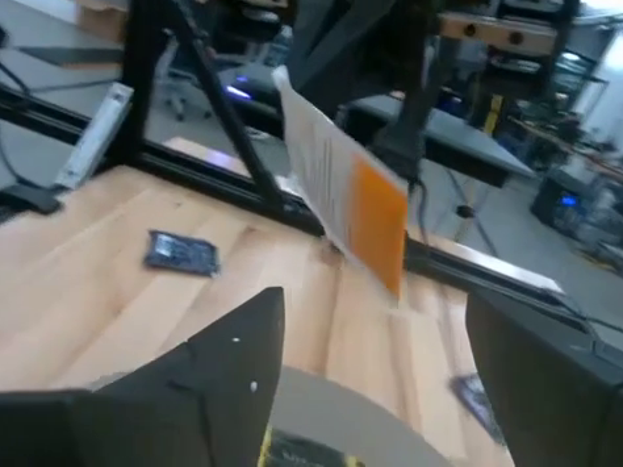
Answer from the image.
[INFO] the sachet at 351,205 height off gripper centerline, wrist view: up: 15 millimetres
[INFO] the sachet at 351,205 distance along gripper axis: 36 millimetres
